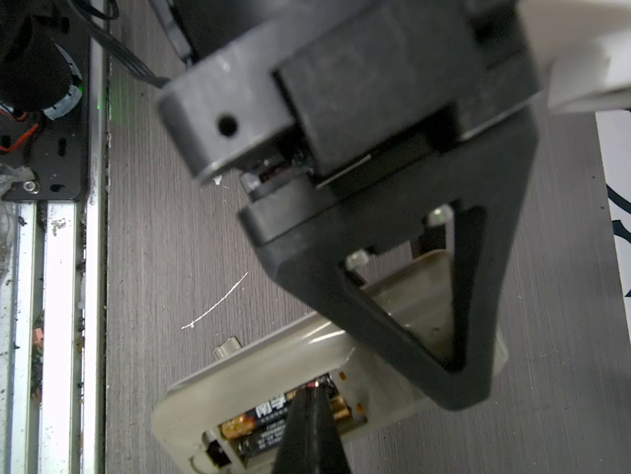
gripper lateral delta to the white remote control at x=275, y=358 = 11 millimeters left.
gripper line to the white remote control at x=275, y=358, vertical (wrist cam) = 12 millimeters up.
